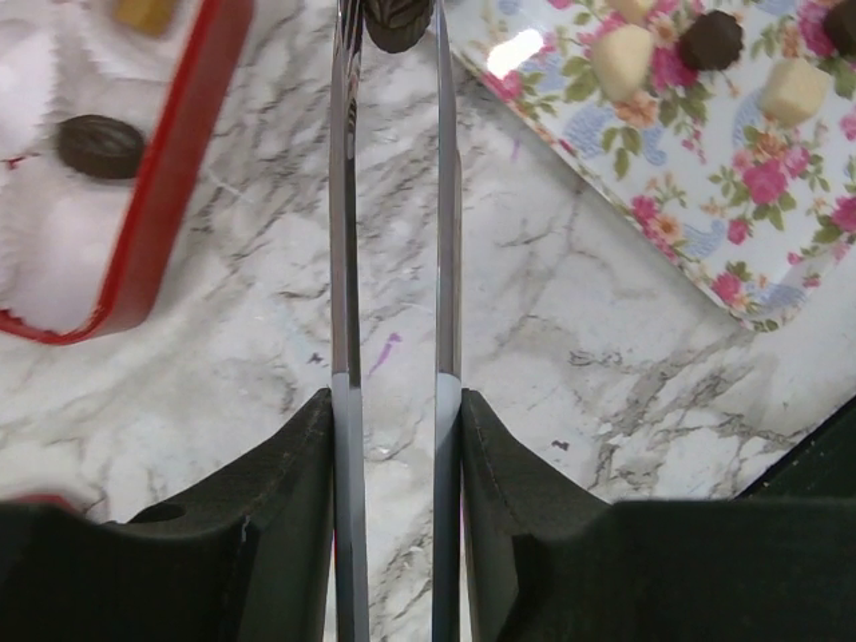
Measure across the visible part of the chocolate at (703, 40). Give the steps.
True size ≈ 2.9 cm
Edge pixels: (678, 40), (741, 40)
Size in pixels = 741 − 678 = 63 px
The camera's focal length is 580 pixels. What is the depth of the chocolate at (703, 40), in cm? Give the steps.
Depth = focal length × true size ÷ size in pixels = 580 × 2.9 ÷ 63 = 26.7 cm
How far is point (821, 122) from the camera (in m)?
0.312
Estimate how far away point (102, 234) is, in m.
0.264
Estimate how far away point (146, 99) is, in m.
0.253
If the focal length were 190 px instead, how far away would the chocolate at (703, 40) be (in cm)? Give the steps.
Depth = focal length × true size ÷ size in pixels = 190 × 2.9 ÷ 63 = 8.7 cm
